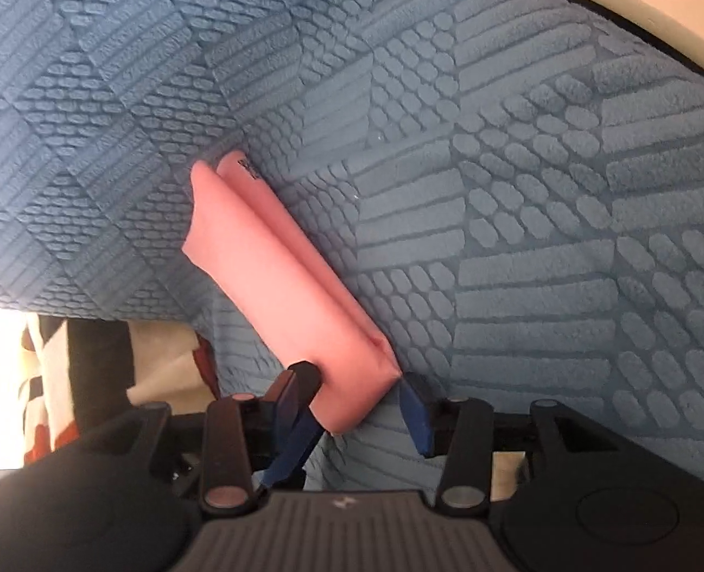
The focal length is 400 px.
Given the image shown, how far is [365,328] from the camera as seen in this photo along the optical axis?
16.9 centimetres

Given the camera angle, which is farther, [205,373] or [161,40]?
[205,373]

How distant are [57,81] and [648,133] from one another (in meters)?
0.289

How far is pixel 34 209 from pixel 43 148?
0.167 ft

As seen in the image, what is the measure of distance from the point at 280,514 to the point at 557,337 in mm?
96

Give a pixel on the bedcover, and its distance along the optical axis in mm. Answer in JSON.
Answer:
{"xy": [557, 275], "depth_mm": 112}

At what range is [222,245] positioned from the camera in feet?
0.728

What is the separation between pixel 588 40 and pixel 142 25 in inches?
8.62

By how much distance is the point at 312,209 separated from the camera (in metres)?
0.211

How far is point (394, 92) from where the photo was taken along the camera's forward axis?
16.4cm

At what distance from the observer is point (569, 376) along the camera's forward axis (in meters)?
0.108

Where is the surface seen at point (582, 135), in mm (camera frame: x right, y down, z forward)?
(71, -46, 103)

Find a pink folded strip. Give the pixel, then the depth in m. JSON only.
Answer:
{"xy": [275, 275], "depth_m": 0.194}

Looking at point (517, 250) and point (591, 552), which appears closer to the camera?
point (591, 552)

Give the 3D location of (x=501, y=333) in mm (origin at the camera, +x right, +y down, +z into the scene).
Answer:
(50, 16, 128)

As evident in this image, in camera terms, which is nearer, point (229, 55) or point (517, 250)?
point (517, 250)

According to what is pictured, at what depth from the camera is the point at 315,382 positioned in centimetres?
14.7

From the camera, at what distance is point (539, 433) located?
7.4 centimetres

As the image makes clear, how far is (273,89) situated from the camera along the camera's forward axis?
0.220 meters
